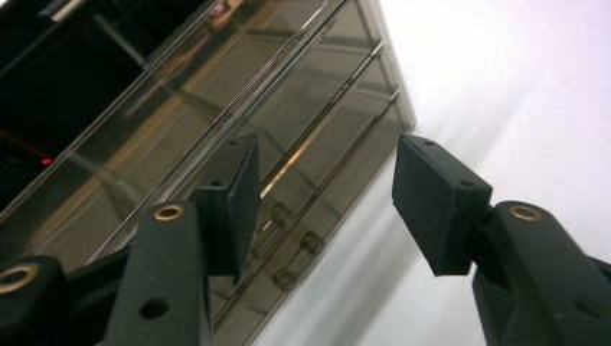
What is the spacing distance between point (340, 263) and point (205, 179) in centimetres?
12.3

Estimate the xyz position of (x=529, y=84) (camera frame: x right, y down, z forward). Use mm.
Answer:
(138, -55, 191)

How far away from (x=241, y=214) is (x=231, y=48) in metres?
0.18

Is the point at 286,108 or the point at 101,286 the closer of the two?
the point at 101,286

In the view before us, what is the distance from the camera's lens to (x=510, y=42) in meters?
0.22

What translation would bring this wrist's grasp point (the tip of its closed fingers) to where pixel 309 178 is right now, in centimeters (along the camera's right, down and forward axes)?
(-0.8, 0.1, 5.1)

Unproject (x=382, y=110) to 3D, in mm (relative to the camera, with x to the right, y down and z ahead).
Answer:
(45, -37, 184)

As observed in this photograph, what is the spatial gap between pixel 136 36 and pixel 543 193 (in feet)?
4.32

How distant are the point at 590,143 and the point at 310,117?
143 mm

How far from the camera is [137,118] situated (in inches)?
8.53

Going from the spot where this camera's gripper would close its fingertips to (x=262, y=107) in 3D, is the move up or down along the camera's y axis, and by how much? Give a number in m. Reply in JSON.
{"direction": "up", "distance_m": 0.030}

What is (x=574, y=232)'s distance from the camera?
0.14m

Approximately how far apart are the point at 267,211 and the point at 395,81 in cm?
10.5

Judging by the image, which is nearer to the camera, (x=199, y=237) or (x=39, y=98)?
(x=199, y=237)

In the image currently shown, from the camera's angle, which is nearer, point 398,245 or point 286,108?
point 286,108

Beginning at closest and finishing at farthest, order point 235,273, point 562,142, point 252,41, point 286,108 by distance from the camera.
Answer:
1. point 235,273
2. point 286,108
3. point 562,142
4. point 252,41

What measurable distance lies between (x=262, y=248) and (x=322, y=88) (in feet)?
0.27

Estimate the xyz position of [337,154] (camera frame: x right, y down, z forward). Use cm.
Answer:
(1.8, -1.0, 17.2)

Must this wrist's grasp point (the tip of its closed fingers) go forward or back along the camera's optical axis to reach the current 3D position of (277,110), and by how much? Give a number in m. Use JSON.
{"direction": "forward", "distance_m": 0.025}

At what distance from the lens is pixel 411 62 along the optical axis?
25.1 cm

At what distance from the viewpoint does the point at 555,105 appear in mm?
176

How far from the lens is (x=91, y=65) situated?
1053mm

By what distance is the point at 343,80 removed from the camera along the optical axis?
0.16 metres

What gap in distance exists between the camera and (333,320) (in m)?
0.17

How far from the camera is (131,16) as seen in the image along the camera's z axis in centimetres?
120.5

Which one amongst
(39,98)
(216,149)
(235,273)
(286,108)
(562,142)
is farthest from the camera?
(39,98)

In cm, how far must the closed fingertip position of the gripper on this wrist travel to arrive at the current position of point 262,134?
4.2
